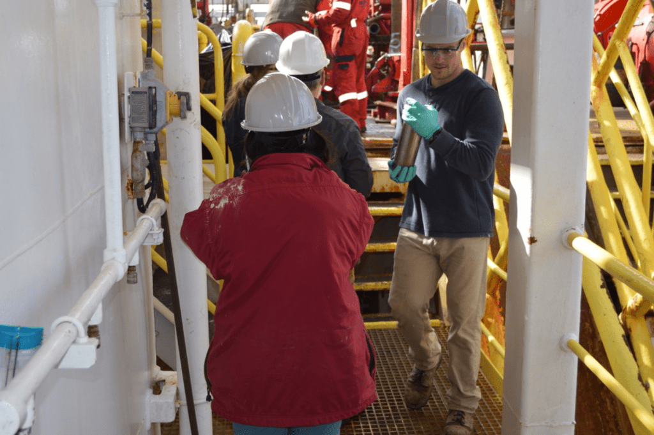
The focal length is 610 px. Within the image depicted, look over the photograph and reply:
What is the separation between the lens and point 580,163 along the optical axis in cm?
232

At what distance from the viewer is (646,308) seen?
3680mm

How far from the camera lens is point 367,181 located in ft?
9.57

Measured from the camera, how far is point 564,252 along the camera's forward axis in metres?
2.35

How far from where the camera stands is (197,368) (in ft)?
8.39

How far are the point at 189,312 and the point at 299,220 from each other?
3.73 feet

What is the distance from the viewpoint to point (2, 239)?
1012 mm

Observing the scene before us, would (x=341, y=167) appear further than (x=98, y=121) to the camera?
Yes

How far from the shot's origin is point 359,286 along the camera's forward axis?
4.17m

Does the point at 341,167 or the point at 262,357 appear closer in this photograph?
the point at 262,357

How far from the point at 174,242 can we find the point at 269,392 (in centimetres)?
109

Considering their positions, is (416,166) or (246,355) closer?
(246,355)

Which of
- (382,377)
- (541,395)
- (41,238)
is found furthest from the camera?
(382,377)

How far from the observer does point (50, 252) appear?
4.22 feet

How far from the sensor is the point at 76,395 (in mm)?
1477

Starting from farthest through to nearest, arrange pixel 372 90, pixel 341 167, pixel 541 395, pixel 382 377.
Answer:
pixel 372 90 > pixel 382 377 > pixel 341 167 > pixel 541 395

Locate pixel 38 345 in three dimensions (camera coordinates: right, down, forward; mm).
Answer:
(-459, 204, 974)

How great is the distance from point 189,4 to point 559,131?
1511mm

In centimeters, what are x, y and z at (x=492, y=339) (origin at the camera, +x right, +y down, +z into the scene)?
(87, 64, 322)

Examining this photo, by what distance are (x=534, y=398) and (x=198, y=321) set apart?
4.54 feet

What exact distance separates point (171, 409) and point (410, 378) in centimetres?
128

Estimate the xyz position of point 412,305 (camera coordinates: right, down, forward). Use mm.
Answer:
(431, 445, 3102)

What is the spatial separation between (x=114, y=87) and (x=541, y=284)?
66.9 inches
